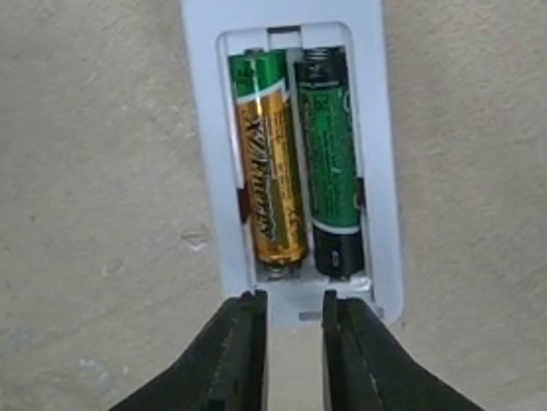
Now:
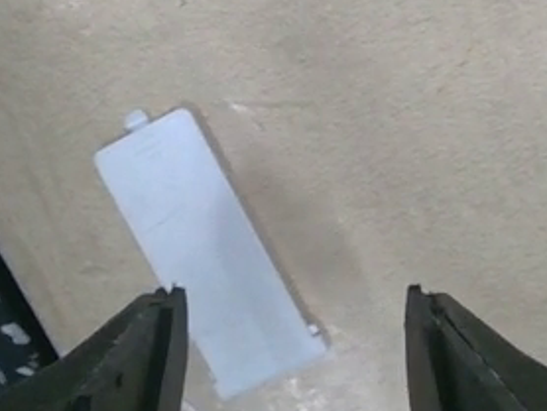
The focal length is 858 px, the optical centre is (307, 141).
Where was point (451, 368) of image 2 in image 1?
on the gripper
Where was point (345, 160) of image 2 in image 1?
out of view
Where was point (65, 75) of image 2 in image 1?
out of view
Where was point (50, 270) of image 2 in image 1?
out of view
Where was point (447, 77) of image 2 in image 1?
out of view
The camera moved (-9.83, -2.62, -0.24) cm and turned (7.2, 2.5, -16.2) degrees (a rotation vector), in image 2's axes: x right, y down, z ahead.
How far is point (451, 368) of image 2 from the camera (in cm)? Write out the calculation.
Same point in image 1: it moves with the camera, so can't triangulate
Depth by eye: about 11.2 cm
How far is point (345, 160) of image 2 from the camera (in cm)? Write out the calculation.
Same point in image 1: out of view, so can't triangulate
Depth by eye: about 17.8 cm
